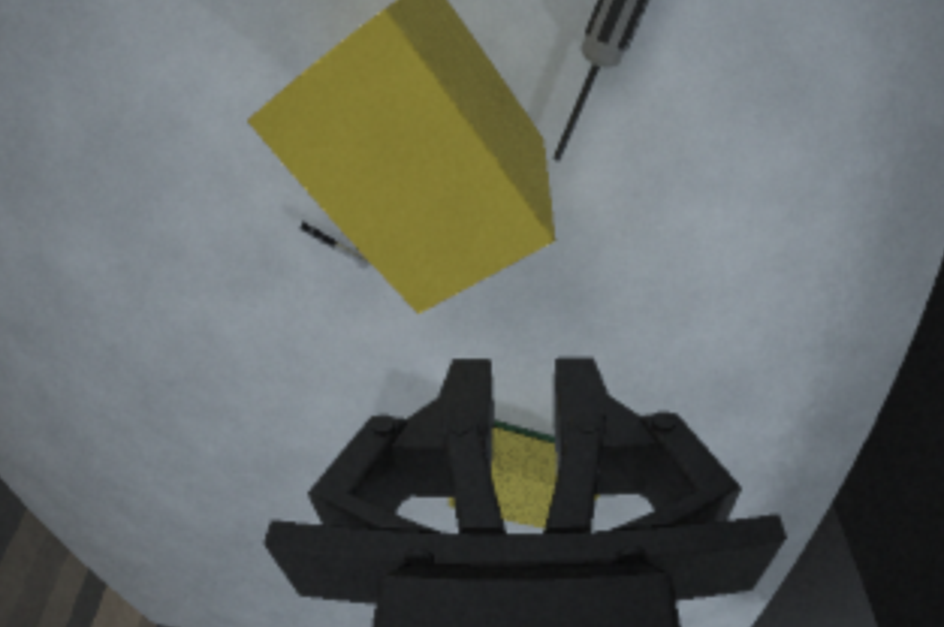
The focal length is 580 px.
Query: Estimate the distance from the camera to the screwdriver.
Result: roughly 20.9 centimetres
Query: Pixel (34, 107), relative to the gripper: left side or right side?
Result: left
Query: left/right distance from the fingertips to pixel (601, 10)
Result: right: 3.2 centimetres
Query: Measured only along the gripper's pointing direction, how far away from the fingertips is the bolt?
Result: roughly 14.3 centimetres
